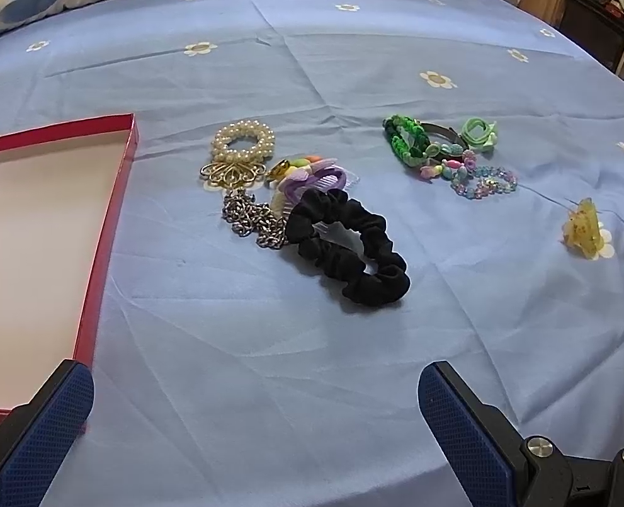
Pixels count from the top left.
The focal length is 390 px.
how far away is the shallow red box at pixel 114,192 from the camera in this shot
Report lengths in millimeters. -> roughly 257 millimeters
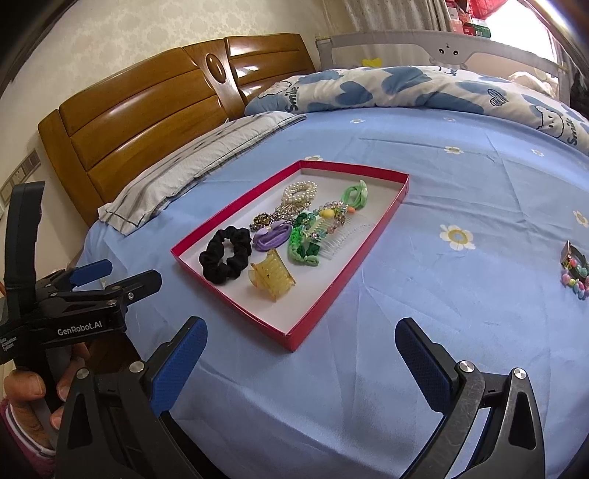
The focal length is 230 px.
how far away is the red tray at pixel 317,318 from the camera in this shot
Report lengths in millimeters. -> roughly 180 millimeters
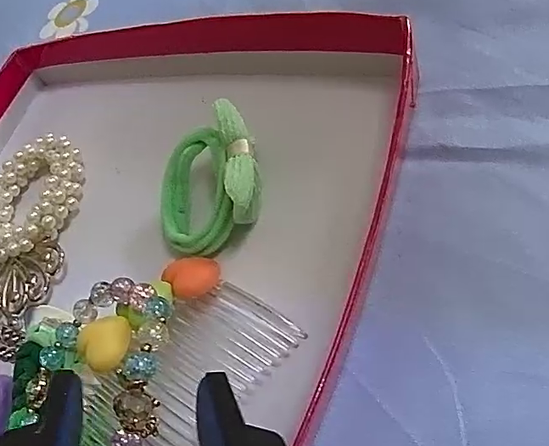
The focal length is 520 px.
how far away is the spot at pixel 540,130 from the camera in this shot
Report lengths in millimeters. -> roughly 159 millimeters
